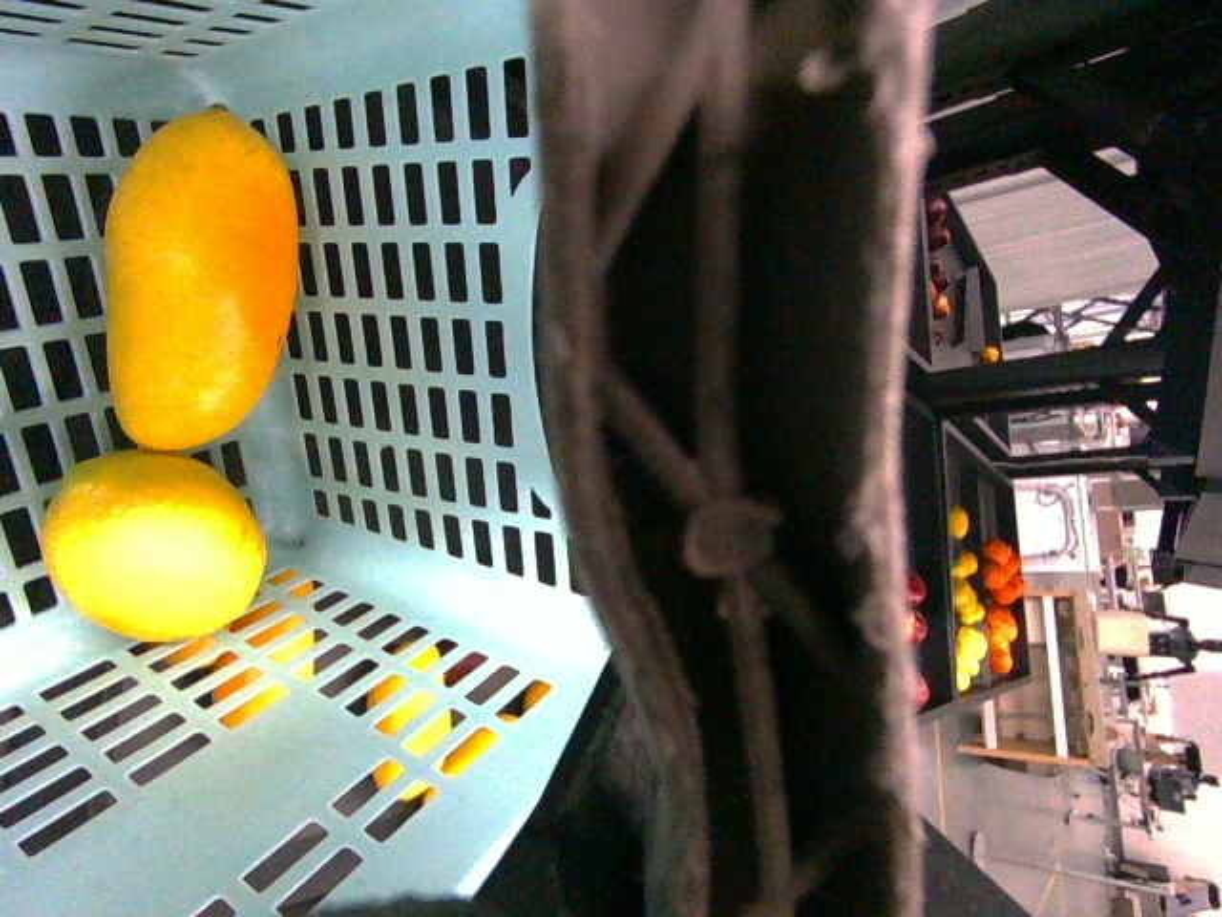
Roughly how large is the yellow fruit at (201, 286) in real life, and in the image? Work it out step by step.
Real size ≈ 11.3 cm
Endpoints: (201, 113), (201, 442)
Size in the image = 442 - 113 = 329 px
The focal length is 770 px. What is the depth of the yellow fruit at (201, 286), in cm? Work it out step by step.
Distance from the camera = focal length × real size / size in the image = 770 × 11.3 / 329 = 26.4 cm
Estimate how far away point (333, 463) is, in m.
0.338
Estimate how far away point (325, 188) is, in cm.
28.7
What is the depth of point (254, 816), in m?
0.226
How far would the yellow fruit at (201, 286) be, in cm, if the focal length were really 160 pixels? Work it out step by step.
Distance from the camera = focal length × real size / size in the image = 160 × 11.3 / 329 = 5.5 cm
